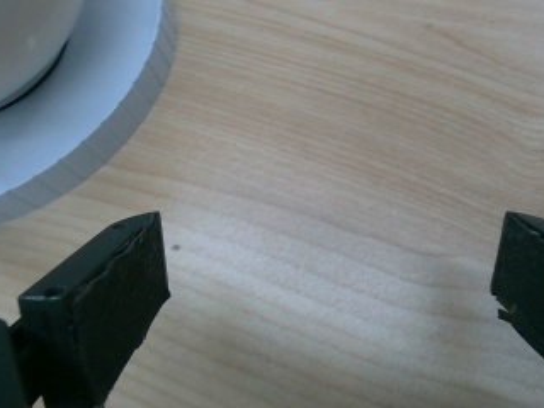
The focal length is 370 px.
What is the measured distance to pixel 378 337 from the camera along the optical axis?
10.9cm

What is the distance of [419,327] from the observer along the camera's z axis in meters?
0.11

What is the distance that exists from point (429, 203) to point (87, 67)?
14.1 centimetres

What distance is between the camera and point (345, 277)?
4.62 inches

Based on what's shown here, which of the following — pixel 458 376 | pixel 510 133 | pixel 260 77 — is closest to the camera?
pixel 458 376

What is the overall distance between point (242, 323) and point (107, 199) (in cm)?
7.0

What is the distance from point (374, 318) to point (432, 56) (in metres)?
0.11

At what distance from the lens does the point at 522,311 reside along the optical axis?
0.08m

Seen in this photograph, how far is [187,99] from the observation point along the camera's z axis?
0.15 m

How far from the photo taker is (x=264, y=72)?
154 mm

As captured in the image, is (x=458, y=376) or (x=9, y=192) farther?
(x=9, y=192)

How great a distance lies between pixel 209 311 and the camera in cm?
12.0

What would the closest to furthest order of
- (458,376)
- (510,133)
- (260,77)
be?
(458,376)
(510,133)
(260,77)

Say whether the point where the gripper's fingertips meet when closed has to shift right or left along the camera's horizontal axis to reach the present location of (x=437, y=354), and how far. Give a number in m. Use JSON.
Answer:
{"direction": "right", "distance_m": 0.032}

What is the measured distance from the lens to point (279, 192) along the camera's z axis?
13.2 cm

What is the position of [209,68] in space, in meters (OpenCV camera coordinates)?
(-0.026, -0.057, 0.159)

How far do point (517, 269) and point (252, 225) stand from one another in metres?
0.08

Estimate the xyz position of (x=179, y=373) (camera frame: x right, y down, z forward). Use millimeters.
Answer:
(-28, 52, 115)

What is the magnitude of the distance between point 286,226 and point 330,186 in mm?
21

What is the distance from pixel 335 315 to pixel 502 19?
13.9 centimetres

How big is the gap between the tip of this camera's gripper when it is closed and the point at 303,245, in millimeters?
14

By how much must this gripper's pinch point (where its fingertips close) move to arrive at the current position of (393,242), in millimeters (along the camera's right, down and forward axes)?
(24, 4, 8)

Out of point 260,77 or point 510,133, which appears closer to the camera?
point 510,133

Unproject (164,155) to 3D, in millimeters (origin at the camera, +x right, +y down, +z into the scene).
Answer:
(-41, -19, 146)

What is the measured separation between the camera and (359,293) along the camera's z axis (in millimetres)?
115

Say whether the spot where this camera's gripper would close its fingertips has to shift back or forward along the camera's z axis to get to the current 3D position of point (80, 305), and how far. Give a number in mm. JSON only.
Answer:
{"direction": "back", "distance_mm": 50}
